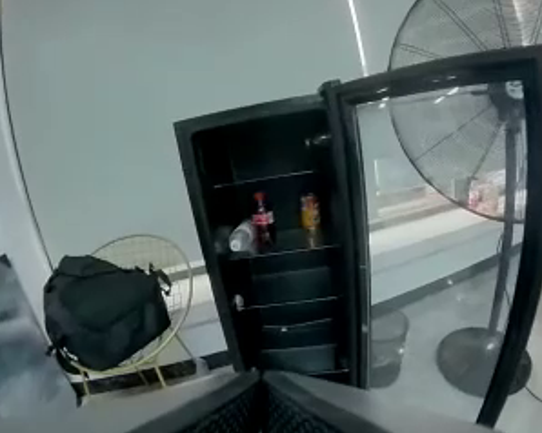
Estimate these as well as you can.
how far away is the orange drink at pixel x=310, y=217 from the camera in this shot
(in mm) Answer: 879 mm
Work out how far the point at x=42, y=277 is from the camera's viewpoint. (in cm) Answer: 105.9 cm
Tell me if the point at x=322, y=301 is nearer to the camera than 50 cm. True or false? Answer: false
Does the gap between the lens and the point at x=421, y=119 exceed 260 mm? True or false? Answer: true
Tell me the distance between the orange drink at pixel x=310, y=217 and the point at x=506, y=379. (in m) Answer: 0.668 m
